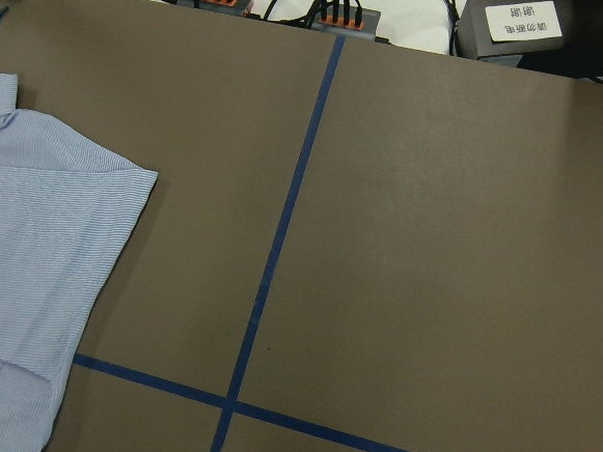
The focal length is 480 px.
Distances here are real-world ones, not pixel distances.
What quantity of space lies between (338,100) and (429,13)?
0.791 feet

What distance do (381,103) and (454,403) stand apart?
302 mm

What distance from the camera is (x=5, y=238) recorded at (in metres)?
0.490

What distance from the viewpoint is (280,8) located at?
0.662 meters

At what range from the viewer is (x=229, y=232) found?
1.568ft

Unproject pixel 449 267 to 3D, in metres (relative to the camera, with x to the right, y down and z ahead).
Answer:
(0.140, 0.040, 0.455)

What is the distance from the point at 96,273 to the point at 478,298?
368 millimetres

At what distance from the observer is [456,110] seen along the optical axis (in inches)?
19.61

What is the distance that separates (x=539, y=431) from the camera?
41.1 cm

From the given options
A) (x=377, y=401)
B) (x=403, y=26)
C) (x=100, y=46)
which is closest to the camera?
(x=377, y=401)

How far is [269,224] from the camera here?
477 millimetres

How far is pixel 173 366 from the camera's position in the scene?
44.5 cm

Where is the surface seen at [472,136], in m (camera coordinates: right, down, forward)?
(0.174, -0.091, 0.489)

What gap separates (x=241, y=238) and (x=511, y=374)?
0.278 m

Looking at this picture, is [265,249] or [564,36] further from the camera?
[564,36]

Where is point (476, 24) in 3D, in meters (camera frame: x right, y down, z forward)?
(0.204, -0.235, 0.563)

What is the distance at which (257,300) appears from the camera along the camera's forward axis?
457 millimetres

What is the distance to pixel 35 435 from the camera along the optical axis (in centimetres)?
43.0

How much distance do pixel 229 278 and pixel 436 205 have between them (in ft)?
0.702

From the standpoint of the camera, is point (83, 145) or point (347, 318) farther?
point (83, 145)

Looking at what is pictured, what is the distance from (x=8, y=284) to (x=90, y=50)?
10.77 inches

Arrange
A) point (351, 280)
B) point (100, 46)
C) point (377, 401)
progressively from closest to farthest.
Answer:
point (377, 401)
point (351, 280)
point (100, 46)

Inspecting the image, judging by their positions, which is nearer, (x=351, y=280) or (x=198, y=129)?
(x=351, y=280)
